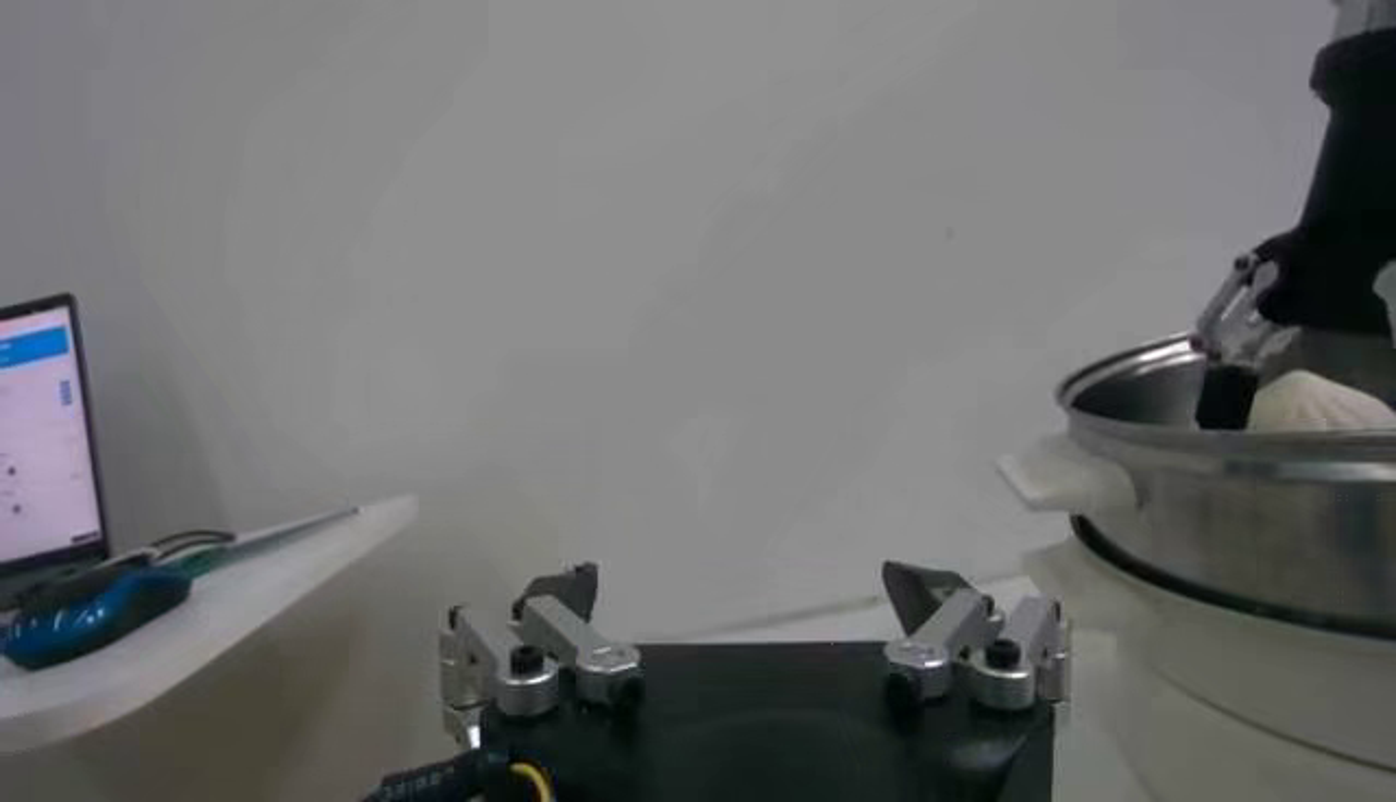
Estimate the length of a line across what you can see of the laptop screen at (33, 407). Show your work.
Real size ≈ 23.0 cm
Endpoints: (20, 304), (55, 565)
Size in pixels = √((55 - 20)² + (565 - 304)²) = 263 px
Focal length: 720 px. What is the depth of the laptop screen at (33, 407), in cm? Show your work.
Depth = focal length · real size / size in pixels = 720 · 23.0 / 263 = 63.0 cm
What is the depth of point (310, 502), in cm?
70.8
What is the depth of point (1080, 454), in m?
0.344
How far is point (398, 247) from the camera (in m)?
0.665
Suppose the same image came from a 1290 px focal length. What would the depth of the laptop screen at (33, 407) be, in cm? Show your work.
Depth = focal length · real size / size in pixels = 1290 · 23.0 / 263 = 112.8 cm
